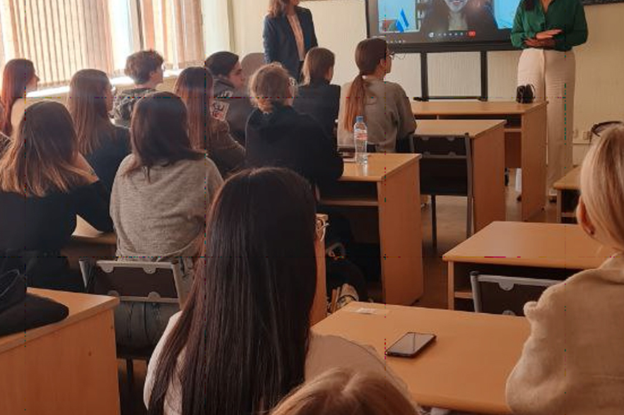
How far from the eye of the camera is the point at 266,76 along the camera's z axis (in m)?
4.15

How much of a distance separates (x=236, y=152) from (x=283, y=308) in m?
2.82

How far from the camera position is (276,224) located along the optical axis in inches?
61.3

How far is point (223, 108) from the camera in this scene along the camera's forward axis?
5.13 meters

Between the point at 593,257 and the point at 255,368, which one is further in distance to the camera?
the point at 593,257

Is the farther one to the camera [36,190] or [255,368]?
[36,190]

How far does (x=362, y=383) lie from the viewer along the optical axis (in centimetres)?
83

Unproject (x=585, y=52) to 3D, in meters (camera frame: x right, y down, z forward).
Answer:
(2.16, -1.23, 7.93)

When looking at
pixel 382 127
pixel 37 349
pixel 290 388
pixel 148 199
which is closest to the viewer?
pixel 290 388

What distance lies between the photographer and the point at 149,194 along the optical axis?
332 cm

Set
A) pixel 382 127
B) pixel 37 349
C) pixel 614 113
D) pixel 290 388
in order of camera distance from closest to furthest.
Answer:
pixel 290 388
pixel 37 349
pixel 382 127
pixel 614 113

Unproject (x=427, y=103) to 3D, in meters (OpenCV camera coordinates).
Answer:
(0.78, -0.71, 6.78)

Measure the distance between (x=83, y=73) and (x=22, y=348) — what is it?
2.13 meters

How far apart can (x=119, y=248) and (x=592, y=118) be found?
5.45 m

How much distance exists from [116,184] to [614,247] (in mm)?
2100

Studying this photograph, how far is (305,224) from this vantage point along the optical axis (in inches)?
62.8

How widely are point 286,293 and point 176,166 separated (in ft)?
6.03

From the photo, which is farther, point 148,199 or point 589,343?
point 148,199

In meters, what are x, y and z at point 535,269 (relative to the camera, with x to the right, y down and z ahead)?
(0.67, 0.19, 2.99)

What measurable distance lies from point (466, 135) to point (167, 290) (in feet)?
7.92

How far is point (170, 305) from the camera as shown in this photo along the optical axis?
319cm

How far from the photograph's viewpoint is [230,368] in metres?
1.54

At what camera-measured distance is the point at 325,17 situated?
8862 mm
